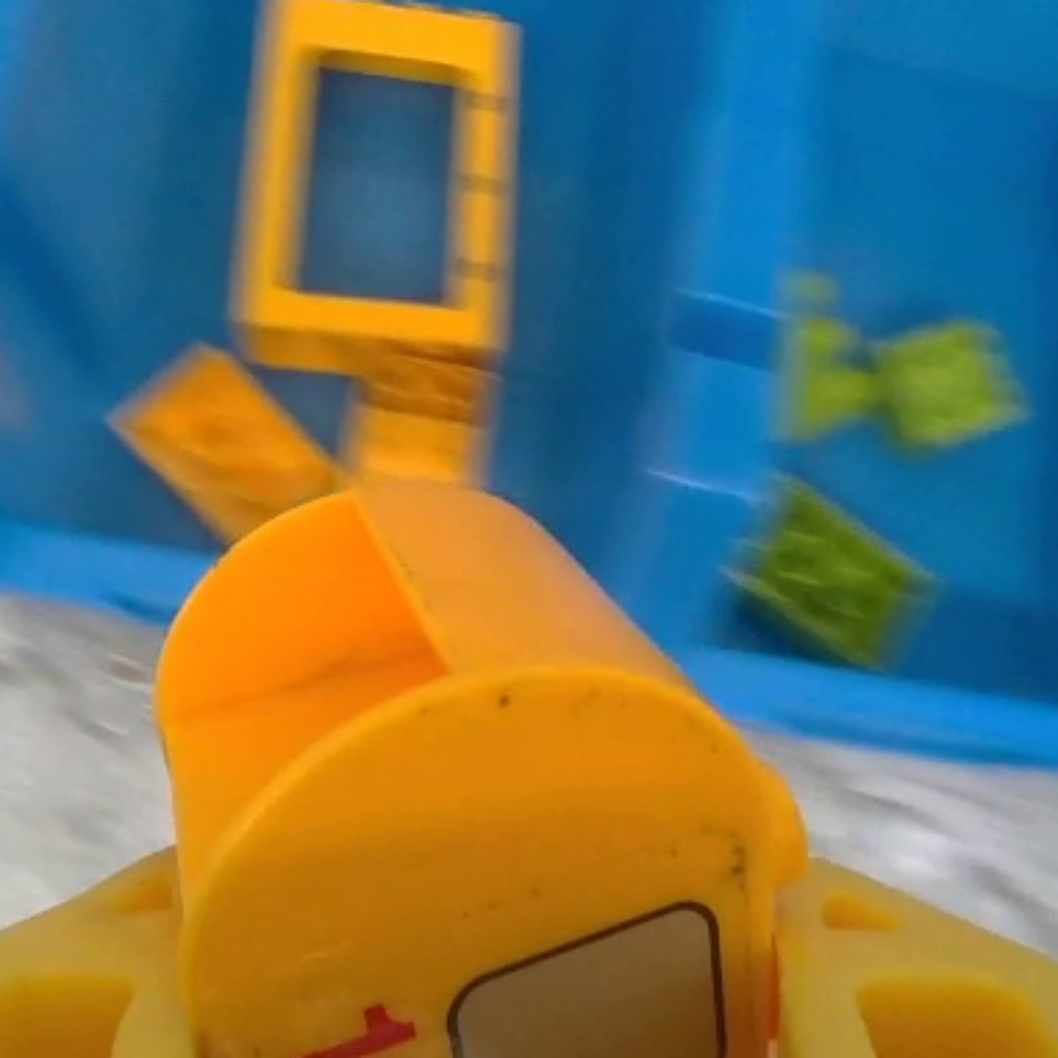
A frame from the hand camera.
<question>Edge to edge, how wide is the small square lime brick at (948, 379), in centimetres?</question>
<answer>The small square lime brick at (948, 379): about 3.8 centimetres.</answer>
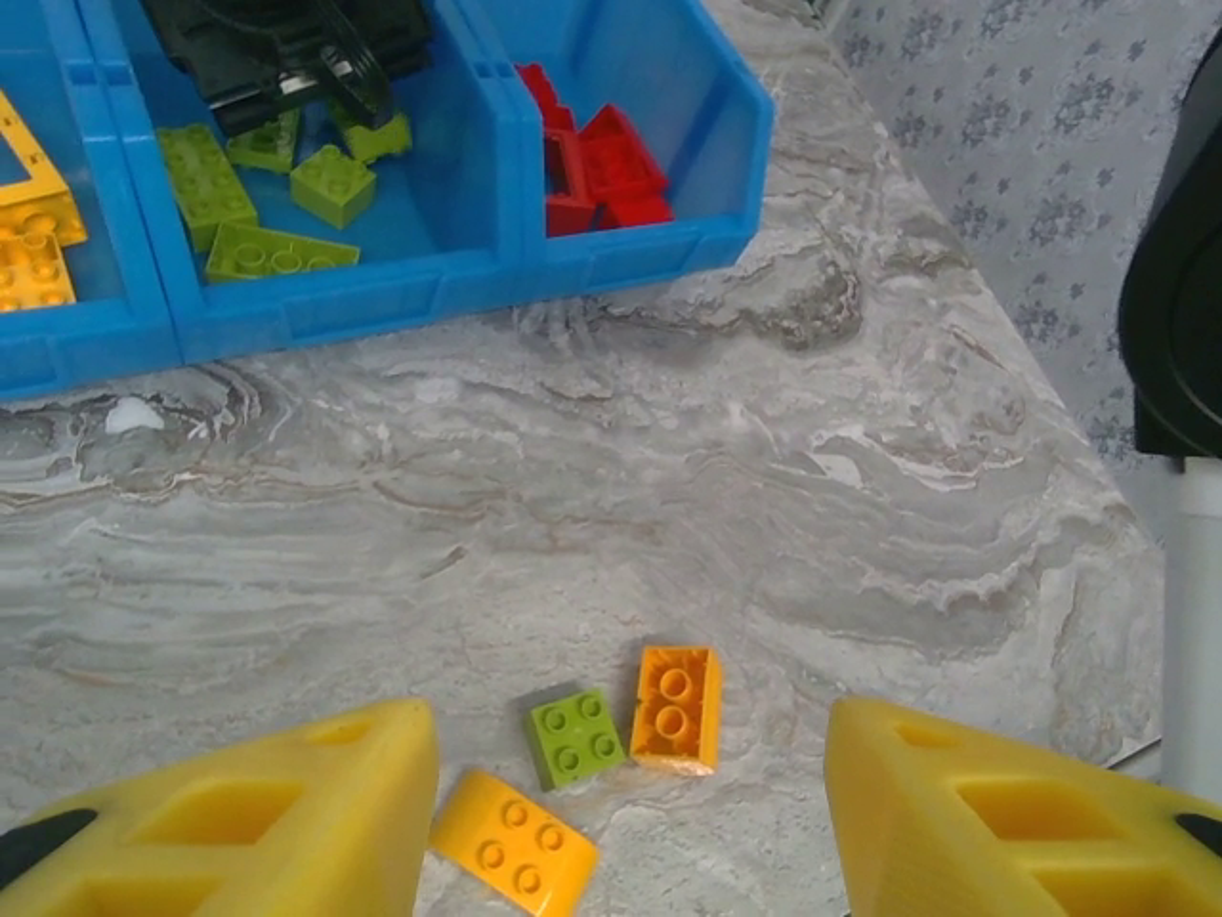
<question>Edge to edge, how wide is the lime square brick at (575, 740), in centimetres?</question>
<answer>The lime square brick at (575, 740): about 3.4 centimetres.</answer>
